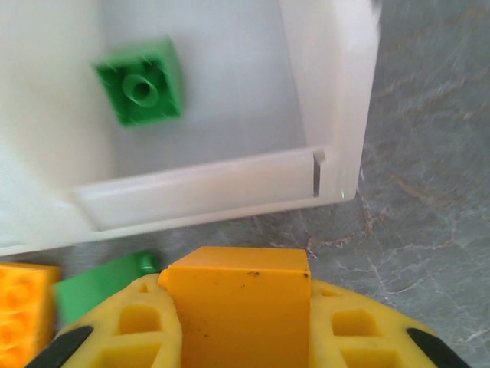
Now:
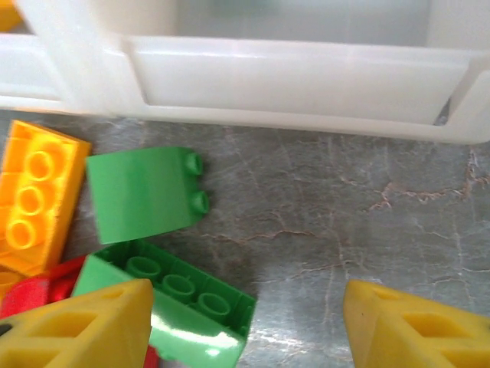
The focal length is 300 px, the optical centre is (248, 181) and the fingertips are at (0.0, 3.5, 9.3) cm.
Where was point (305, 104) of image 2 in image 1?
[217, 204]
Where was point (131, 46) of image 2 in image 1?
[73, 195]
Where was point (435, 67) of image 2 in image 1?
[293, 162]
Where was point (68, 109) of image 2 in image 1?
[32, 248]
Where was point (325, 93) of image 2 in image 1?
[228, 194]
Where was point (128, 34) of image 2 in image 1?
[69, 187]
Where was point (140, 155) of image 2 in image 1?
[100, 270]
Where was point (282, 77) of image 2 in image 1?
[194, 191]
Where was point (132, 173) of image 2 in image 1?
[96, 285]
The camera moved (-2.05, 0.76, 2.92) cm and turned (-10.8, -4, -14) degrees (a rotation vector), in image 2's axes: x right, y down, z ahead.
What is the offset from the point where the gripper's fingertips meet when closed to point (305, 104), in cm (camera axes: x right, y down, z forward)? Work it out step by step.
Same point in image 1: (217, 204)
Lens distortion: small
With the camera's turn undone = (217, 204) rotated by (10.8, 4, 14) degrees = (240, 142)
Disparity in x = 240 − 305 = -65 px
Pixels from centre = 240 − 248 = -8 px
Depth = (focal length × move right − pixels from centre × move ahead) ÷ disparity = (300 × (-2.05) − (-8) × 2.92) ÷ (-65) = (-615 − (-23.36)) ÷ (-65) = -591.64 ÷ (-65) = 9.1 cm
Right of the camera = (x − centre x) × depth ÷ focal length = (305 − 248) × 9.1 ÷ 300 = 1.7 cm
Down from the camera = (y − centre y) × depth ÷ focal length = (104 − 181) × 9.1 ÷ 300 = -2.3 cm
Offset = (right, down, depth) − fingertips = (1.7, -2.3, 9.1) − (0.0, 3.5, 9.3) = (1.7, -5.8, -0.2) cm
Between the fingers? no
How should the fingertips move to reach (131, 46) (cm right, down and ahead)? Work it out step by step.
Same point in image 1: (73, 195)
Lens distortion: small
With the camera's turn undone = (73, 195) rotated by (10.8, 4, 14) degrees = (105, 99)
Disparity in y = 99 − 46 = 53 px
Pixels from centre = 99 − 181 = -82 px
Depth = (focal length × move down − pixels from centre × move ahead) ÷ disparity = (300 × 0.76 − (-82) × 2.92) ÷ 53 = (228 − (-239.44)) ÷ 53 = 467.44 ÷ 53 = 8.8 cm
Right of the camera = (x − centre x) × depth ÷ focal length = (131 − 248) × 8.8 ÷ 300 = -3.4 cm
Down from the camera = (y − centre y) × depth ÷ focal length = (46 − 181) × 8.8 ÷ 300 = -4.0 cm
Offset = (right, down, depth) − fingertips = (-3.4, -4.0, 8.8) − (0.0, 3.5, 9.3) = (-3.4, -7.5, -0.5) cm
Between the fingers? no
